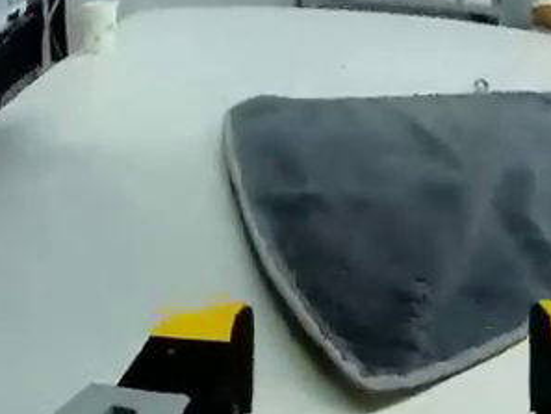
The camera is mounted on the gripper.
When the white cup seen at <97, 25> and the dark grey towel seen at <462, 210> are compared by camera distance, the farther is the white cup.
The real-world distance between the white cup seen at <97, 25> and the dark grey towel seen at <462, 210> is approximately 64.1 centimeters.
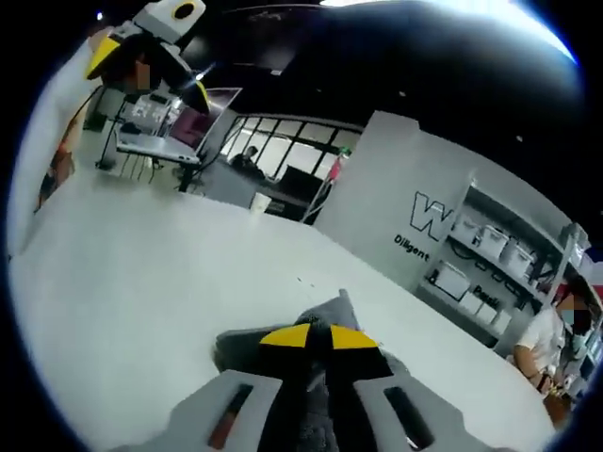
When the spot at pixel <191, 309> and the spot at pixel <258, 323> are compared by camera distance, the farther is the spot at pixel <258, 323>.
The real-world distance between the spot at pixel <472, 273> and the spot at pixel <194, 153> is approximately 277.0 centimeters.
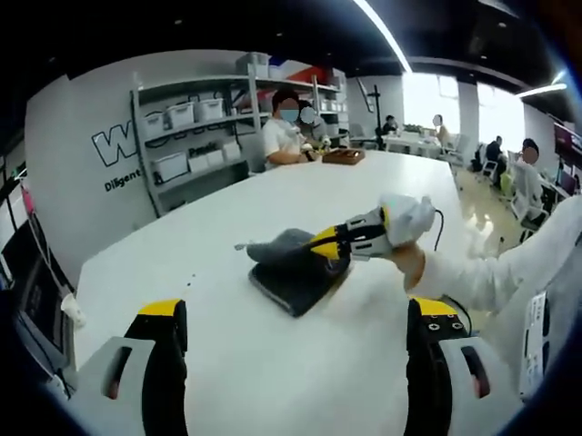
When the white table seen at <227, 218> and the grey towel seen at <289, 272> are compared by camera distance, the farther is the white table.
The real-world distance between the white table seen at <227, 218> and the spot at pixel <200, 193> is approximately 216.4 centimeters.
